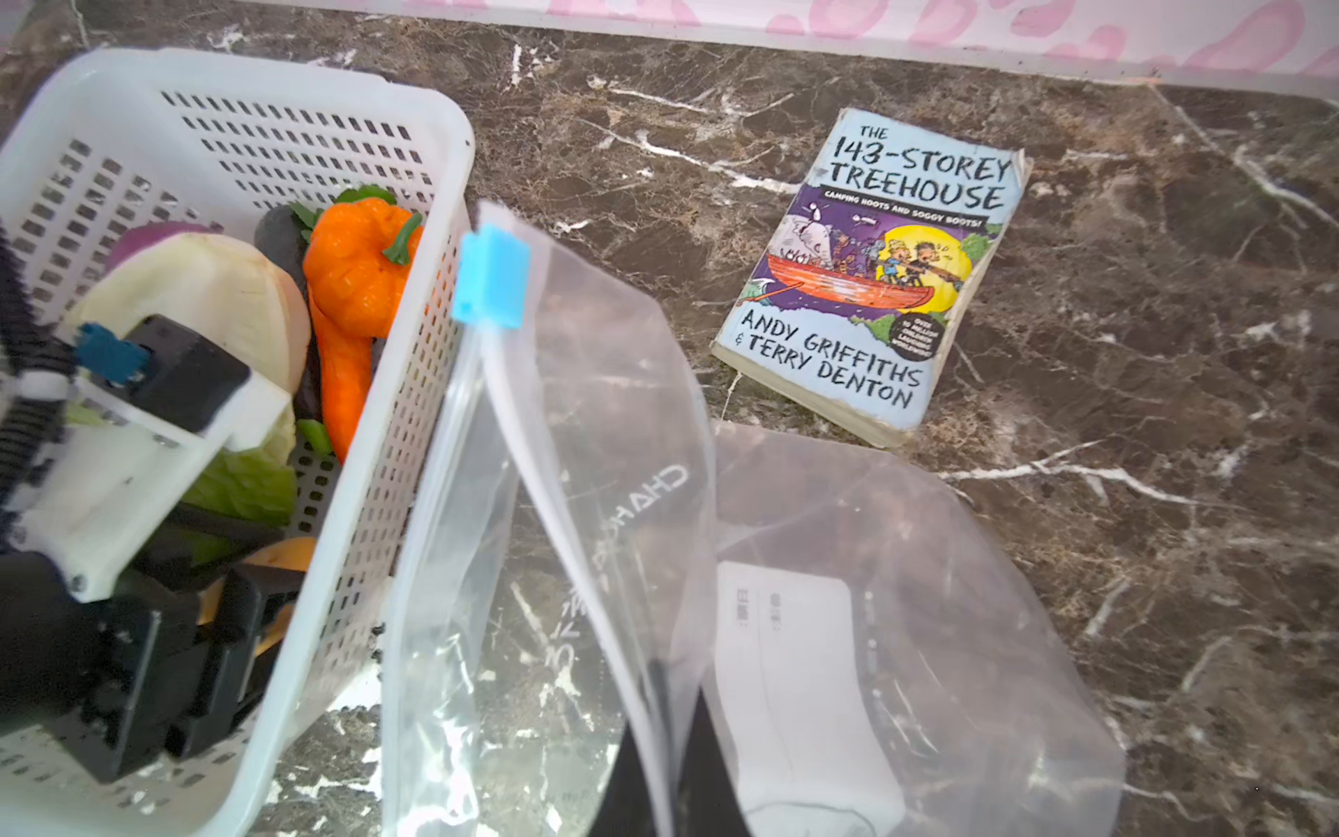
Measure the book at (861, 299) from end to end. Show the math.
True size: about 20.3 cm
Edge pixels: (804, 404), (950, 138)
Apparent size = sqrt((950 - 804)^2 + (404 - 138)^2) = 303 px
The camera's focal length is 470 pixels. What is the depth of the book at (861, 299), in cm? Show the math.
Depth = focal length * true size / apparent size = 470 * 20.3 / 303 = 31.5 cm
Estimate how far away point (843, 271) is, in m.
0.304
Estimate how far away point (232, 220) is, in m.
0.328
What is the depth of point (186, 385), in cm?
16.4
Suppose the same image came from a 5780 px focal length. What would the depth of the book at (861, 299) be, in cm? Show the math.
Depth = focal length * true size / apparent size = 5780 * 20.3 / 303 = 387.2 cm
